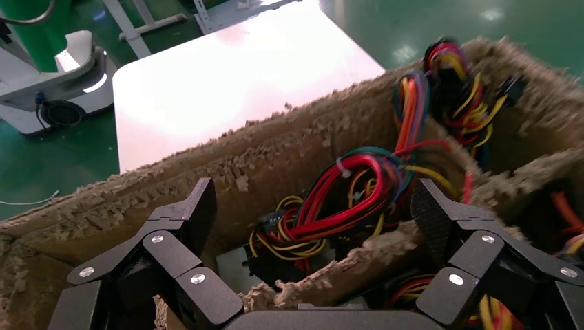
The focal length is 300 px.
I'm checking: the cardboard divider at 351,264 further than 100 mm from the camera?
yep
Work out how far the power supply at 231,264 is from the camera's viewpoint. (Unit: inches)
From where the picture was taken, the power supply at 231,264 is about 11.0 in away.
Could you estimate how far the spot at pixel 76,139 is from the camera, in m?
In this image, the depth of the spot at pixel 76,139 is roughly 1.672 m.
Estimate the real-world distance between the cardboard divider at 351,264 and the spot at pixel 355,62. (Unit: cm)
From the cardboard divider at 351,264 to the spot at pixel 355,62 it is 55.2 cm.
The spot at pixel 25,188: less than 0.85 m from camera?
nope
